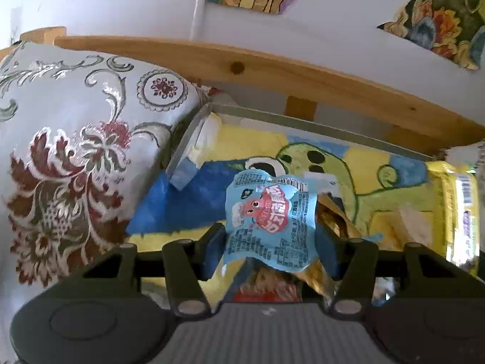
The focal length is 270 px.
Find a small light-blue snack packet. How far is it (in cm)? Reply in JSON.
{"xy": [271, 213], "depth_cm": 14.1}
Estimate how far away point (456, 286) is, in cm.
5.8
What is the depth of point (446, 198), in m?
0.155
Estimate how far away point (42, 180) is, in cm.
19.2
